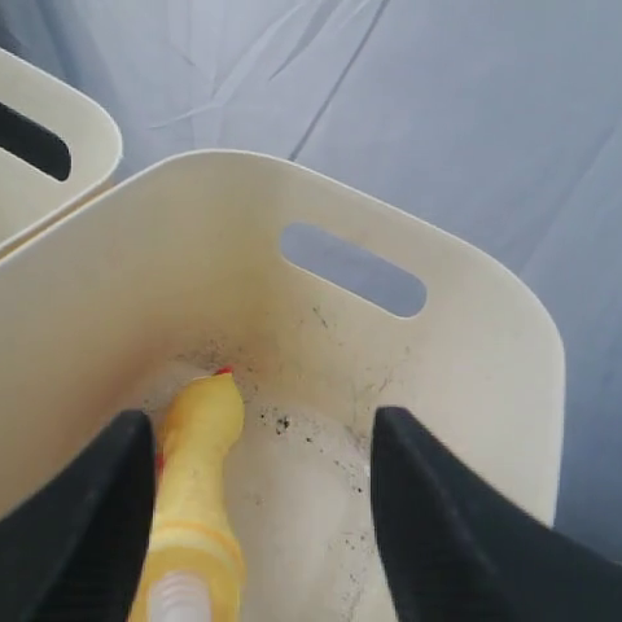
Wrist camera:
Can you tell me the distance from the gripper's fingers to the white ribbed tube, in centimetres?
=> ~10.1 centimeters
